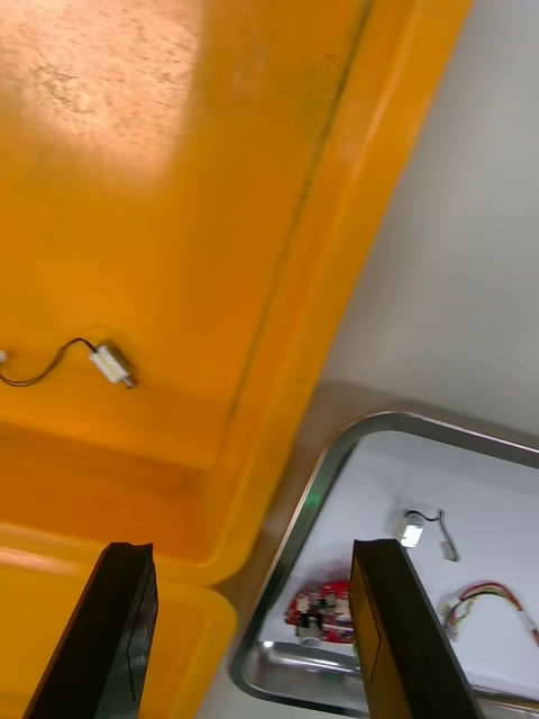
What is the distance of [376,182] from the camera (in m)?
0.150

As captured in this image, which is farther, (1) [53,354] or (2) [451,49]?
(1) [53,354]

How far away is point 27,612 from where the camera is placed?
0.326m

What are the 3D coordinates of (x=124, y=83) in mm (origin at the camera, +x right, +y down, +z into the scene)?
(-60, -118, 194)

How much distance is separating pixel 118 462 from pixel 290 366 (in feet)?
0.480

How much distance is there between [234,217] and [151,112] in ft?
0.194

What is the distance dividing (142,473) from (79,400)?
2.25 inches

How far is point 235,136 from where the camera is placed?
203mm

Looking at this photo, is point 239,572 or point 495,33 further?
point 239,572

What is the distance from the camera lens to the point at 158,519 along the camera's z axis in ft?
0.777

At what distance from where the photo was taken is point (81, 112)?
0.199 metres

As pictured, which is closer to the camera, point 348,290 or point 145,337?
point 348,290

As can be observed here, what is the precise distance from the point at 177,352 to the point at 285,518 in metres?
0.136

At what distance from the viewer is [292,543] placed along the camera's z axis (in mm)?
268

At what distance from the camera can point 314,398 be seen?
25.9cm

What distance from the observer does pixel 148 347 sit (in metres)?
0.244

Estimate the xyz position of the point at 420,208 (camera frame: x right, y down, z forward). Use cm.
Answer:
(8.0, -7.0, 21.8)
